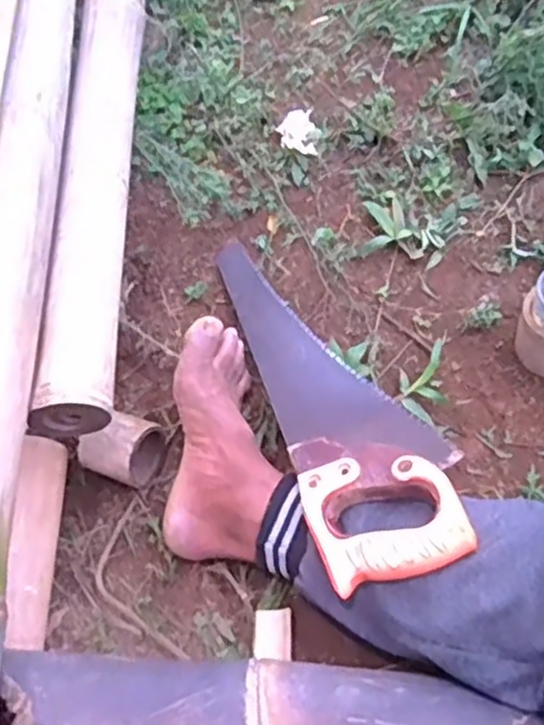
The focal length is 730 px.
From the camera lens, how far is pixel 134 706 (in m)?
0.52

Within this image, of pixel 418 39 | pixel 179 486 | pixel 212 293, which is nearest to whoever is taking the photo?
pixel 179 486

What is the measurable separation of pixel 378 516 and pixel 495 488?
17.4 centimetres

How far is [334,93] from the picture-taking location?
948 mm

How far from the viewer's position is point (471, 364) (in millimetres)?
766

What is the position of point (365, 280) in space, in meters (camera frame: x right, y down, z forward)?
(0.107, -0.093, 0.826)

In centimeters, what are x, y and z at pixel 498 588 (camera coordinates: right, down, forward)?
(15.6, 15.6, 50.5)

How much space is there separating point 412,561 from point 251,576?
0.19 metres

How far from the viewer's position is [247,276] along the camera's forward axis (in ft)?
2.64

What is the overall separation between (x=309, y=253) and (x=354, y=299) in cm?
7.9

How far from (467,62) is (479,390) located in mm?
466

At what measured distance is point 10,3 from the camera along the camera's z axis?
0.70 m

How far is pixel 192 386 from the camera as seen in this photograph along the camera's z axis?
0.68 metres

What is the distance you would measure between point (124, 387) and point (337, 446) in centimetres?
27.2

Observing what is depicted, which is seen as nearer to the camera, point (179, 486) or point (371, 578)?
point (371, 578)

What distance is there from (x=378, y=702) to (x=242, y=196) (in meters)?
0.58

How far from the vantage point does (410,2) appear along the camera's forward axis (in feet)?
3.26

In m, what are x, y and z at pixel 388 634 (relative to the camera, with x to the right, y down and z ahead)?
(0.088, 0.205, 0.560)

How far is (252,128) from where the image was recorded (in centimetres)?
92.7

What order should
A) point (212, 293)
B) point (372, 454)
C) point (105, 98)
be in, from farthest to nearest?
point (212, 293), point (105, 98), point (372, 454)

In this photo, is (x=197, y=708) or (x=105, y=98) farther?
(x=105, y=98)

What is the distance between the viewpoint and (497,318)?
0.78 meters

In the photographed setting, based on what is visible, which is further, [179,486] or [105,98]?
[105,98]
